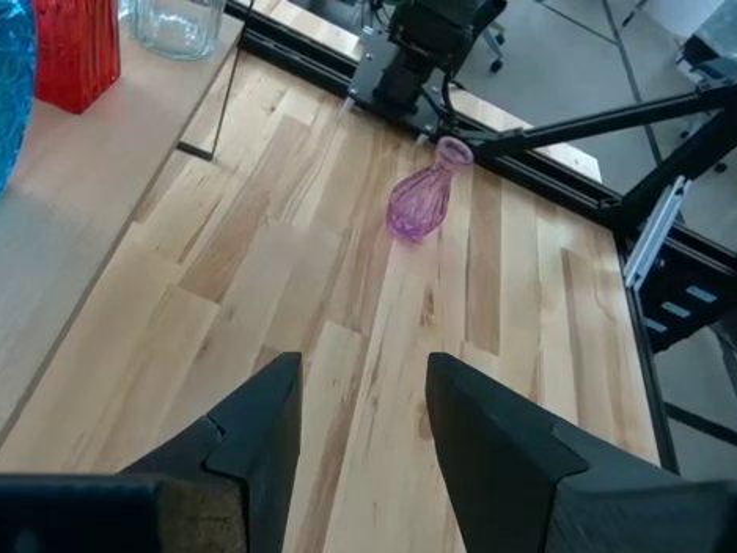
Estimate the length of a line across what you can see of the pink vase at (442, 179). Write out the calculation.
Actual size ≈ 11.4 cm
Edges: (392, 231), (470, 151)
Size in the image = √((470 - 392)² + (231 - 151)²) = 112 px
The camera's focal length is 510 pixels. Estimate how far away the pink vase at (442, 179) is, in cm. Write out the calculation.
Depth = focal length · actual size / size in the image = 510 · 11.4 / 112 = 51.9 cm
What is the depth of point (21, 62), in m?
0.195
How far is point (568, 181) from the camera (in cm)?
73.0
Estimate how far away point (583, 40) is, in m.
4.038
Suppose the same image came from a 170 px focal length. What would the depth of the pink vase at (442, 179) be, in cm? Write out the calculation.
Depth = focal length · actual size / size in the image = 170 · 11.4 / 112 = 17.3 cm
